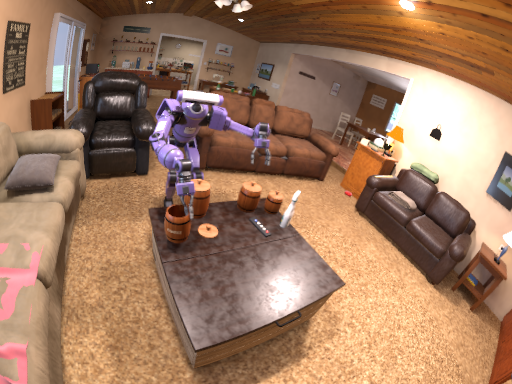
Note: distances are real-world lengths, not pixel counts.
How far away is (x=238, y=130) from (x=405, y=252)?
2520 millimetres

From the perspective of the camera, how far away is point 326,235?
2429 millimetres

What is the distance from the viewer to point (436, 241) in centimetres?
202.5

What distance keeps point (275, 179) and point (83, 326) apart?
2.932 meters

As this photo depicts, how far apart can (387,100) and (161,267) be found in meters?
8.819

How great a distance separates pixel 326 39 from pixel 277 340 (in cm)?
533.2

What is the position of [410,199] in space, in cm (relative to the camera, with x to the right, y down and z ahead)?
(216.6, 10.5, 265.5)

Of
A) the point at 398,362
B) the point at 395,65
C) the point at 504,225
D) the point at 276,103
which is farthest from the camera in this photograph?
the point at 276,103

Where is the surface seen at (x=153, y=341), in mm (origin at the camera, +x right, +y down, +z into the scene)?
(-599, 873, 1023)

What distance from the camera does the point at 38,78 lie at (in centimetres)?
191.7

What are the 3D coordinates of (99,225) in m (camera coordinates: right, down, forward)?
(-1.359, 0.291, 1.622)

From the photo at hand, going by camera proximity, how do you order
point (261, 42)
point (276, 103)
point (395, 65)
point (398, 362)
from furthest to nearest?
point (261, 42)
point (276, 103)
point (395, 65)
point (398, 362)

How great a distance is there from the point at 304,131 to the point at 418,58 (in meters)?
2.460

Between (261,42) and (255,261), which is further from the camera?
(261,42)

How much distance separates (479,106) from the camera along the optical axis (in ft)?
6.432

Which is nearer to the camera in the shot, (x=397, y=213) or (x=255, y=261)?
(x=255, y=261)

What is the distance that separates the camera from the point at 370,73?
5793 mm

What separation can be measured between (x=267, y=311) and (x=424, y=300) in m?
2.071

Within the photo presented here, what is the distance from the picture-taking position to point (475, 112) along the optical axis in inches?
80.30

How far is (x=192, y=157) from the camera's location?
192.2cm

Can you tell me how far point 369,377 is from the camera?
1050 millimetres

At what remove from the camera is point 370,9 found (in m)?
2.002

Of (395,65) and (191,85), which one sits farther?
(191,85)
